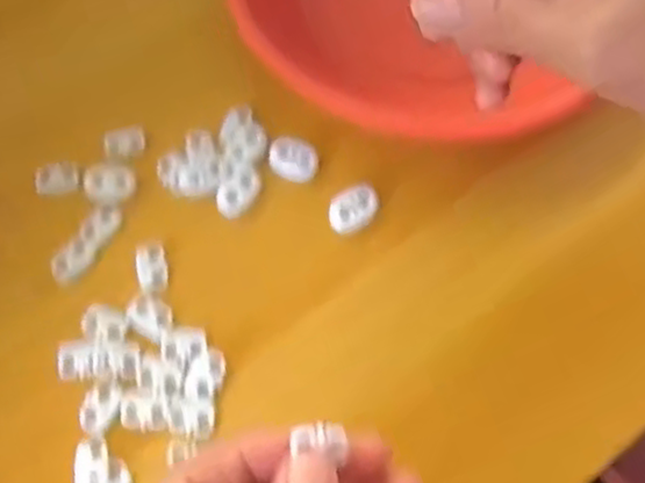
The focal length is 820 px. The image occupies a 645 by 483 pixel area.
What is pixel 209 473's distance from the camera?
25.5cm

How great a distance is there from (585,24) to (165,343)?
7.77 inches

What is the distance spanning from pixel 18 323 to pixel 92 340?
0.033 m

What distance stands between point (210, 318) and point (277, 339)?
0.029 meters

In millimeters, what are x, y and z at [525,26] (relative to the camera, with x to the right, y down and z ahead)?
(66, -70, 267)

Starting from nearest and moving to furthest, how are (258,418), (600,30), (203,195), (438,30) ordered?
(600,30), (438,30), (258,418), (203,195)

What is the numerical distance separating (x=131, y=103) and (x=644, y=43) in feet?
0.789

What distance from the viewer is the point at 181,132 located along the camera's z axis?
0.374 metres

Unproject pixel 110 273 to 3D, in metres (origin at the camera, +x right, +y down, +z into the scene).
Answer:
(-0.089, 0.013, 0.347)

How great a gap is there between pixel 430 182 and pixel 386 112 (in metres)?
0.040

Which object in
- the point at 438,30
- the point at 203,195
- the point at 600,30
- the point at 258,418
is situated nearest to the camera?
the point at 600,30

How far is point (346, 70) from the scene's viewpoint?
38.3 cm

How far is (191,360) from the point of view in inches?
13.02

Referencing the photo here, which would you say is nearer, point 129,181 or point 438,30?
point 438,30

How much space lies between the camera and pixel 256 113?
0.373 meters

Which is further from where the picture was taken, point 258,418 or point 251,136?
point 251,136

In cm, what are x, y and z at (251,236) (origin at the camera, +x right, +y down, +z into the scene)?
(-3.0, -0.2, 35.3)

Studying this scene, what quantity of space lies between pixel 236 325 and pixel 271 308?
16mm

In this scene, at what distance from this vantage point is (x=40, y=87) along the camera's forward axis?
1.352 ft

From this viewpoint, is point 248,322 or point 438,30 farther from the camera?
point 248,322

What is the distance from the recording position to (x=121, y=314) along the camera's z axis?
338 mm

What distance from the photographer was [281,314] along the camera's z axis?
0.340 meters

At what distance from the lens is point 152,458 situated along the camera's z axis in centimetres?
31.7
